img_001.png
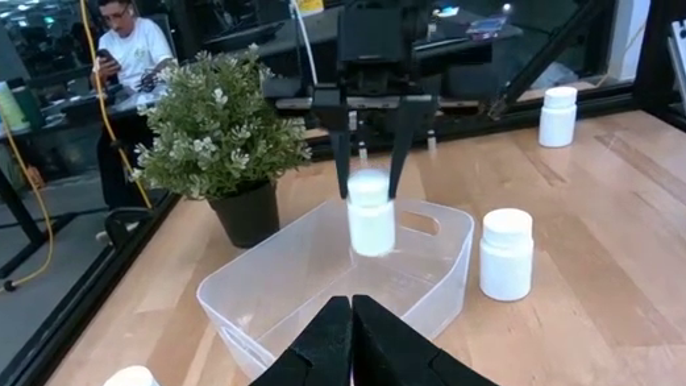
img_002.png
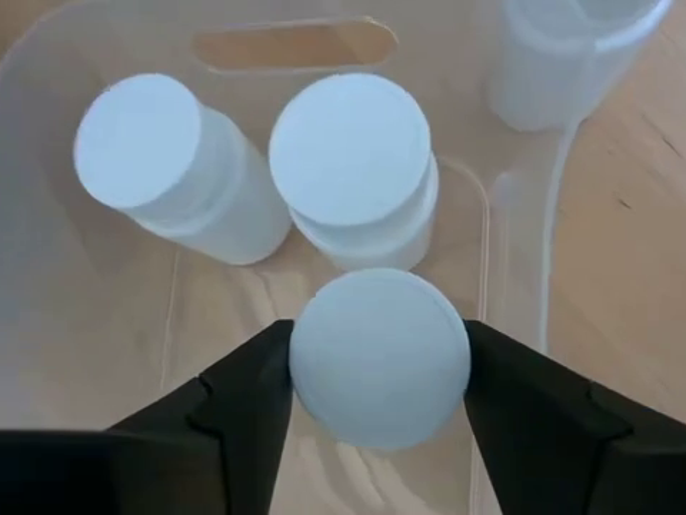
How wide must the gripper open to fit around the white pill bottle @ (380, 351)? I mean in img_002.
It's about 36mm across.

